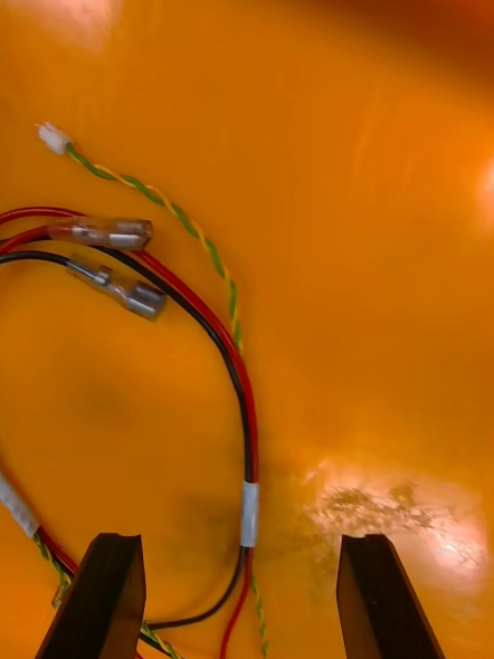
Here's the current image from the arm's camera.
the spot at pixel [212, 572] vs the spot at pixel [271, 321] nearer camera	spot at pixel [271, 321]
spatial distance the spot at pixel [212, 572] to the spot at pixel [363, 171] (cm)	12
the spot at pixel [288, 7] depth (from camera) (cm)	8
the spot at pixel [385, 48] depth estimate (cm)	8
